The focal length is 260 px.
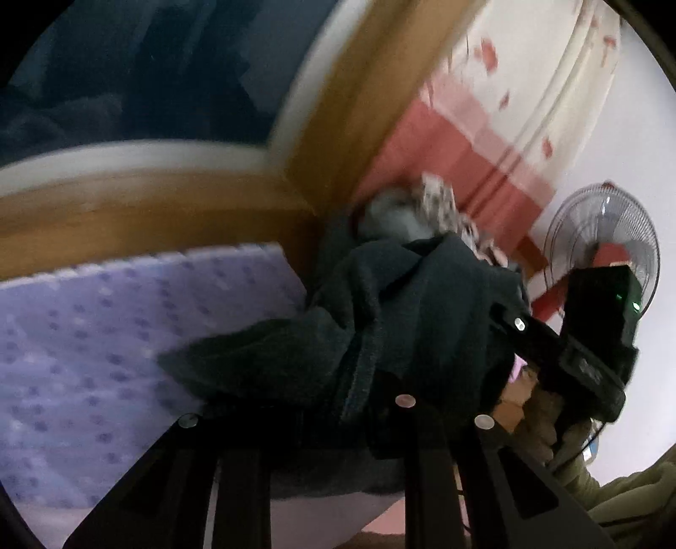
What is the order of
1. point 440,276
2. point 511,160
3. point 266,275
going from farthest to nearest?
1. point 511,160
2. point 266,275
3. point 440,276

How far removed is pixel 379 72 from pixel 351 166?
17.8 cm

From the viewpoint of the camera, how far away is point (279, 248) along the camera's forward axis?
1.345 feet

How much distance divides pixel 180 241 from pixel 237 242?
96 millimetres

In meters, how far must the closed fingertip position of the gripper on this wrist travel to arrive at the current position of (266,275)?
0.253

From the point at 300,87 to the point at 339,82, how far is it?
0.218 ft

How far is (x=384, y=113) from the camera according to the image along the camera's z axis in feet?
1.177

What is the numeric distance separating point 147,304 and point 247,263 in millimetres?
156

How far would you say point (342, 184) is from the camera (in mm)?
447

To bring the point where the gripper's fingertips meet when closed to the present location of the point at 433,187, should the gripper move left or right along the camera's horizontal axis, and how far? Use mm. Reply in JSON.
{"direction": "right", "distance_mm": 163}

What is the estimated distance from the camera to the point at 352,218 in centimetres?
52.0

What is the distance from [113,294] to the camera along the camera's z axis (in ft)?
0.728

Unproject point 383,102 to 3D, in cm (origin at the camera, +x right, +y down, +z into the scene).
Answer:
(7.6, -29.7, 34.0)

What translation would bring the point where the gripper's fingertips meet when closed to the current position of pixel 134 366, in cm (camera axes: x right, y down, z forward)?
(-19.1, 4.1, 5.5)

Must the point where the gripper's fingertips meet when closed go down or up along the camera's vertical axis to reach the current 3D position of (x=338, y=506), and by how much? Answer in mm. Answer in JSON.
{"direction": "down", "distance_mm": 178}

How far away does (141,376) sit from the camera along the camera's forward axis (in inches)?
7.18

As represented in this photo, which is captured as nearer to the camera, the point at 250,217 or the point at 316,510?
the point at 316,510

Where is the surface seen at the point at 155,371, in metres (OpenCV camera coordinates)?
(-0.171, 0.081, 0.195)

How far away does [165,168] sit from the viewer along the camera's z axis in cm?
30.6

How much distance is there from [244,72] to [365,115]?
207 millimetres

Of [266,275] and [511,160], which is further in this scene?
[511,160]

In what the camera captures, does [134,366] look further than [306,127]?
No

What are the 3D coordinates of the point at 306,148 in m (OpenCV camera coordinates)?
(-0.055, -0.251, 0.429)

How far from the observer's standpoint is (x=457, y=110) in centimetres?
38.2

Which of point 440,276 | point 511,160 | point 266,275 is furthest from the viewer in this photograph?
point 511,160

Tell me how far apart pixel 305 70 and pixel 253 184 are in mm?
222

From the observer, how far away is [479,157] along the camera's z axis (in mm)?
515
